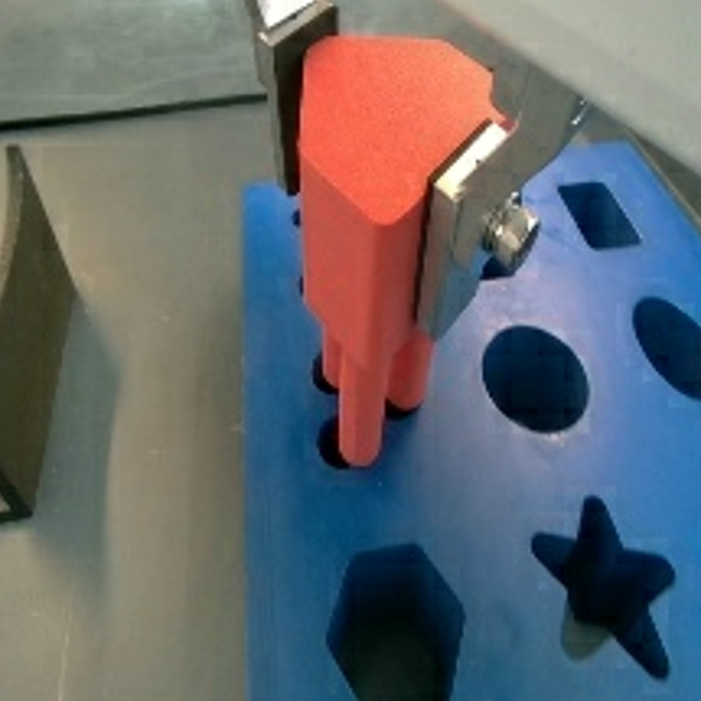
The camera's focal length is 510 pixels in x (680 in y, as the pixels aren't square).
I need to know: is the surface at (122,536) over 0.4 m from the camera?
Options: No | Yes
No
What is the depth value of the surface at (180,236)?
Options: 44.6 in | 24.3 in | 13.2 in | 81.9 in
13.2 in
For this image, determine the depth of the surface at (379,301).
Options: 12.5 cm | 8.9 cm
12.5 cm
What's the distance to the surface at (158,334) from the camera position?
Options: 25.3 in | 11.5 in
11.5 in
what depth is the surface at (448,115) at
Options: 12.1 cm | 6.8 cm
12.1 cm
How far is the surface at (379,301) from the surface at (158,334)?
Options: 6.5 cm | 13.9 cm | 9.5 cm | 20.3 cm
20.3 cm
